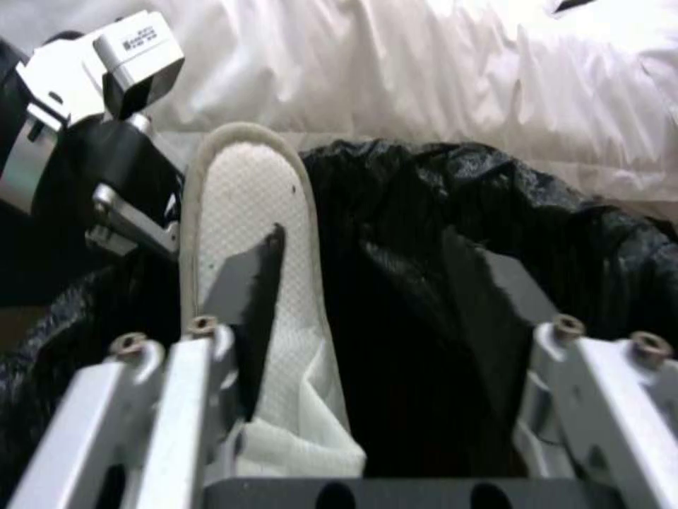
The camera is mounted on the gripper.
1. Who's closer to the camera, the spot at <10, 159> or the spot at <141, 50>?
the spot at <10, 159>
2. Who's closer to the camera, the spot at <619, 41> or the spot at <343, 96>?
the spot at <343, 96>
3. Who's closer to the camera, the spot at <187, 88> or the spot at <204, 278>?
the spot at <204, 278>
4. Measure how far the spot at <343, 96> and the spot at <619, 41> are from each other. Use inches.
20.0 inches
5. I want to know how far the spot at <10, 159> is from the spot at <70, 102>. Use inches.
1.2 inches
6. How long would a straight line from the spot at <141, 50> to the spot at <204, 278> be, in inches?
4.1 inches
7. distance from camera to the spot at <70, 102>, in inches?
6.1 inches
